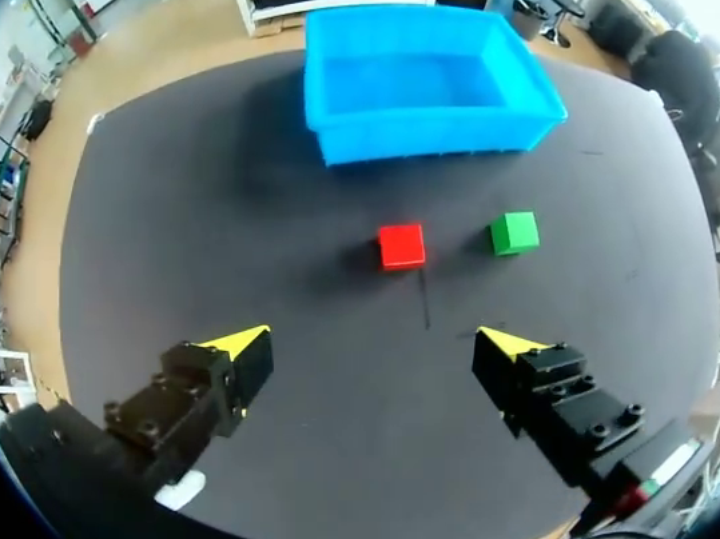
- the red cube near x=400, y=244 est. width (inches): 1.3
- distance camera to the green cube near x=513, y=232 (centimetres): 20.4
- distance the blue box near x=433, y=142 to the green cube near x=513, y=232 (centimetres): 10.2
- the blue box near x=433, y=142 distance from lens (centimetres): 23.0
